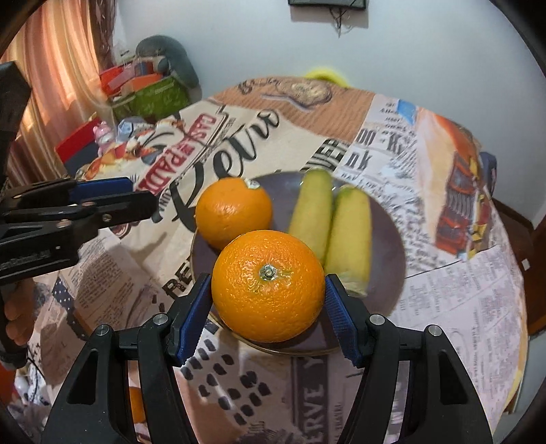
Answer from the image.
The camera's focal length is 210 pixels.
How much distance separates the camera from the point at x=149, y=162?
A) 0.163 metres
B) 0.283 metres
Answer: B
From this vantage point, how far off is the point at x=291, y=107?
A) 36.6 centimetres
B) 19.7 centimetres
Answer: A
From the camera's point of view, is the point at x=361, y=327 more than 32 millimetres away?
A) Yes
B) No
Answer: A
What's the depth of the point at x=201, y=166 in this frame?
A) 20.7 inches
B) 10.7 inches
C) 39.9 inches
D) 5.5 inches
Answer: B
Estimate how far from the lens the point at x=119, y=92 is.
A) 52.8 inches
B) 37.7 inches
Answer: B
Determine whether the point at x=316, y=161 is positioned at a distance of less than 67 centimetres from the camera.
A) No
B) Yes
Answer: B
